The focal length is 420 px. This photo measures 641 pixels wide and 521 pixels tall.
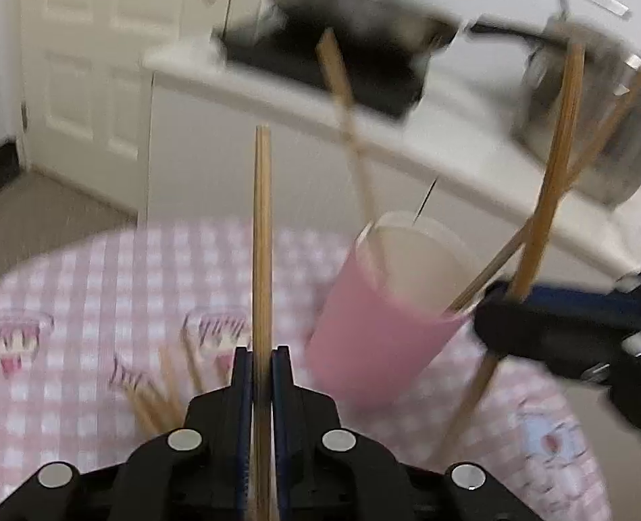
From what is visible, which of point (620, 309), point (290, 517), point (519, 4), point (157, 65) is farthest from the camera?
point (519, 4)

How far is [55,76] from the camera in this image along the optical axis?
1.095 m

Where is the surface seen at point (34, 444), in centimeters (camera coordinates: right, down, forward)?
(-16.7, 11.3, 18.9)

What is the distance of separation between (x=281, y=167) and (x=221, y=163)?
3.36 inches

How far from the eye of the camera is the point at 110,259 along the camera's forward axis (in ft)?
1.015

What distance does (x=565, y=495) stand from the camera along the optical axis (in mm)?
260

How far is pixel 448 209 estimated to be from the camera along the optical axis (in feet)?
1.570

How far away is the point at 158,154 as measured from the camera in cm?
54.5

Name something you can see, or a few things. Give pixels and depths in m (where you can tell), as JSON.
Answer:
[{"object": "pink checked table", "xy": [43, 419], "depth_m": 0.203}, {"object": "light wooden chopstick", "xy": [261, 256]}, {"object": "steel pot", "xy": [633, 137]}, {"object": "cup", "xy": [387, 340], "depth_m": 0.227}]

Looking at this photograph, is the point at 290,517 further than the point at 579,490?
No

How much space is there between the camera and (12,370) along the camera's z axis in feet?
0.706

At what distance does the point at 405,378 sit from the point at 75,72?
4.386 feet

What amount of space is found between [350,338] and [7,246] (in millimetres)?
1331

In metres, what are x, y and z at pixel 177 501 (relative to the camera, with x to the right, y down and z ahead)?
(-0.025, 0.045, 0.065)

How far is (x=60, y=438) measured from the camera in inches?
7.82

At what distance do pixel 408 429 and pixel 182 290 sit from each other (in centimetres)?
19.9

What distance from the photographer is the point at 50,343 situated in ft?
0.788

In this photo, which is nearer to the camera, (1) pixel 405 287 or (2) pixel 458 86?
(1) pixel 405 287
